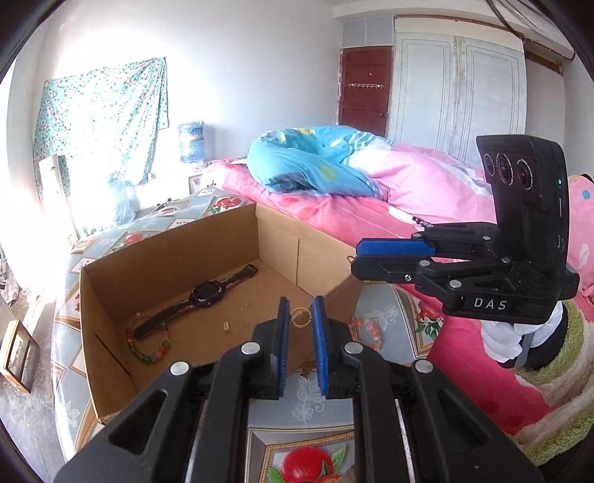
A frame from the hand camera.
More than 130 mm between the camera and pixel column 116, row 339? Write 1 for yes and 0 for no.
1
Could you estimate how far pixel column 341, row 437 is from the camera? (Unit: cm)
Somewhere near 17.6 cm.
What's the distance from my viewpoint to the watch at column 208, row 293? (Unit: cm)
I'd estimate 32.3 cm.
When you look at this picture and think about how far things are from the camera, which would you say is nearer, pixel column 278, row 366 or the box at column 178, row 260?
The nearer one is pixel column 278, row 366.
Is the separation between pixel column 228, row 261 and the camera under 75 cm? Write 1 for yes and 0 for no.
1
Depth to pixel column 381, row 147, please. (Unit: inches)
Looks like 28.9 in.
